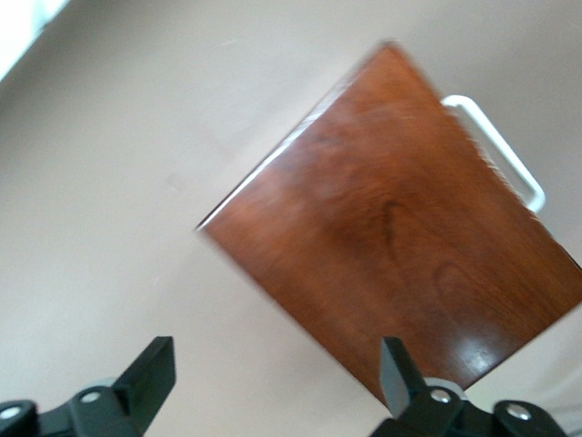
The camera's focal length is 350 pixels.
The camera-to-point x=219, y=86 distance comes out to 52.1 cm.
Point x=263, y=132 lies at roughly 53.6 cm from the camera.
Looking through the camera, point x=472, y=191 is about 34.5 cm away.
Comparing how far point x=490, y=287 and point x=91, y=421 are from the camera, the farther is point x=490, y=287.
